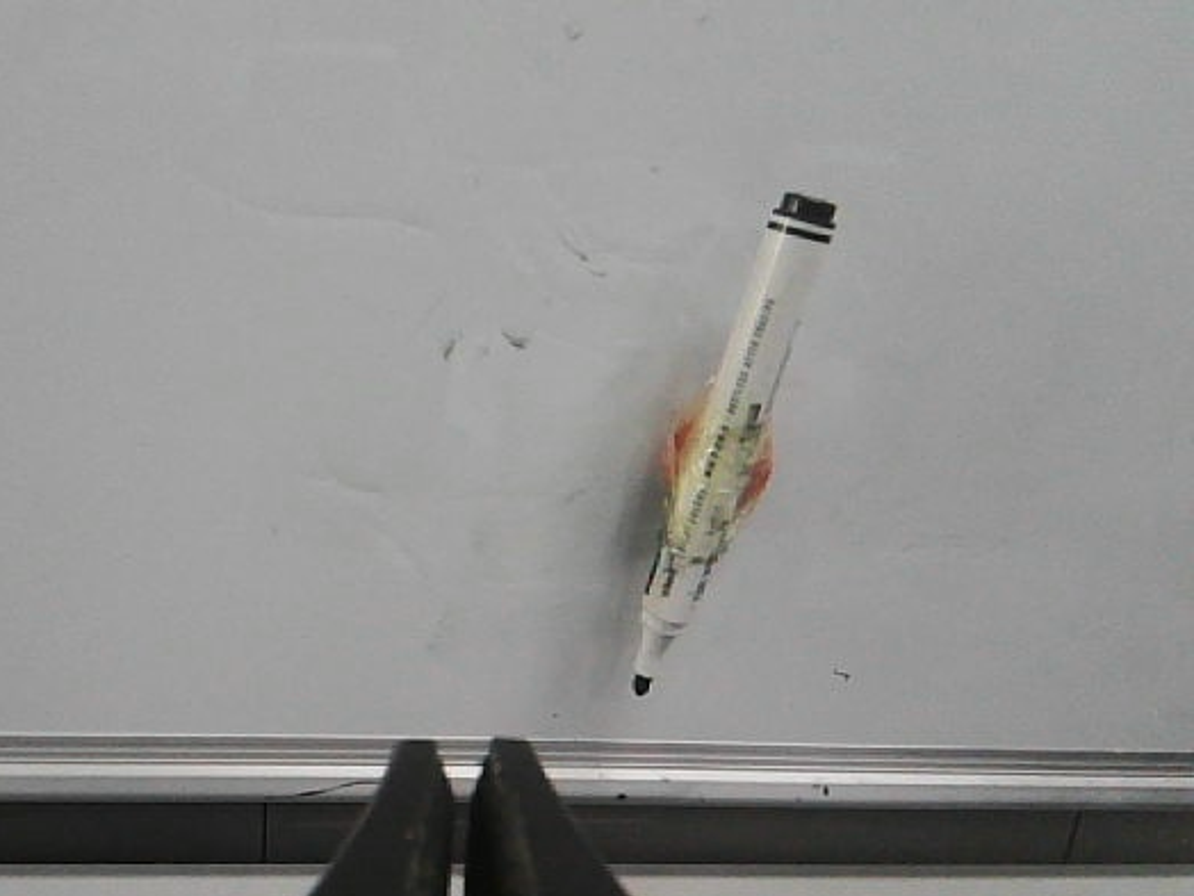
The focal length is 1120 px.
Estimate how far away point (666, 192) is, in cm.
27.9
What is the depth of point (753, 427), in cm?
27.7
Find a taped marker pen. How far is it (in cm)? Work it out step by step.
Pixel: (725, 438)
Edge pixels: (671, 641), (797, 193)
Size in pixels = sqrt((797 - 671)^2 + (641 - 193)^2) = 465 px
Actual size ≈ 11.6 cm
Distance from the camera = focal length * actual size / size in pixels = 1120 * 11.6 / 465 = 27.9 cm
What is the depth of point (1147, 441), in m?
0.315
